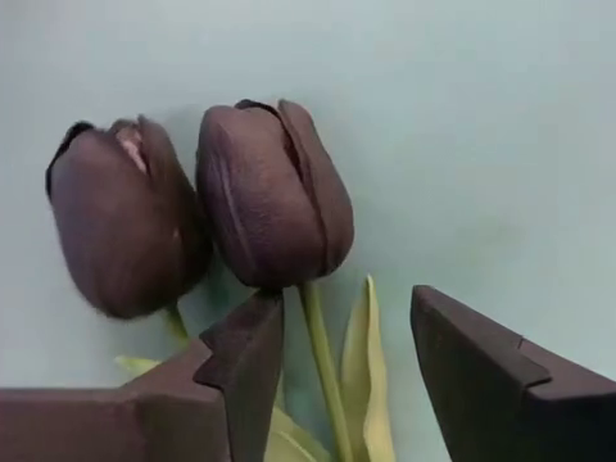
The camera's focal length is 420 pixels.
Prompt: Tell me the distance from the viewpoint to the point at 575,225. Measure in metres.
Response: 0.117 metres

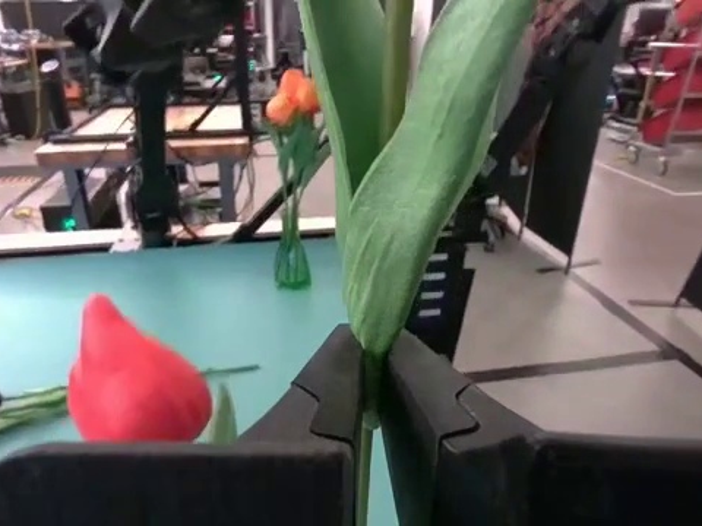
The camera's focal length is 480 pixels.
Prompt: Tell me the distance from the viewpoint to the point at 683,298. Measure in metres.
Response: 2.366 metres

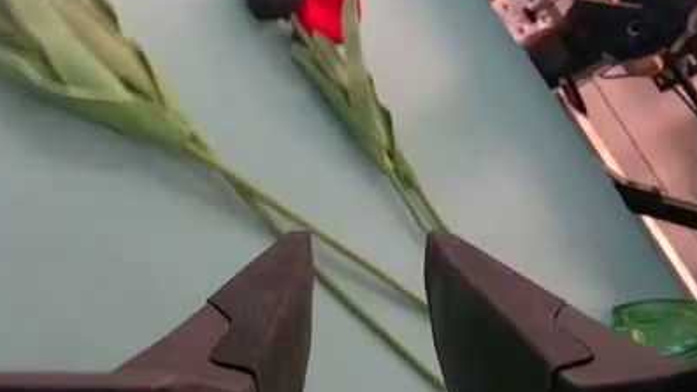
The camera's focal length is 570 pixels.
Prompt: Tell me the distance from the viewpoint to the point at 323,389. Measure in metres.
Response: 0.251 metres

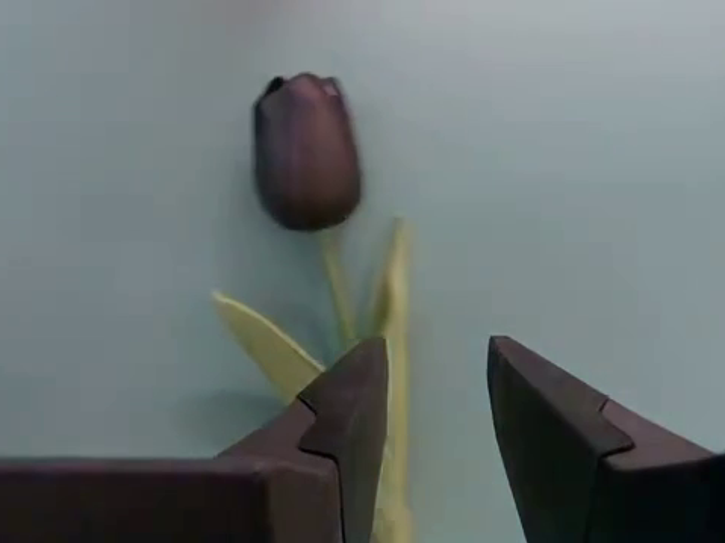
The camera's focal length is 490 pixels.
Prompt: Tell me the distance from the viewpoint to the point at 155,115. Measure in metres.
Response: 0.156 metres

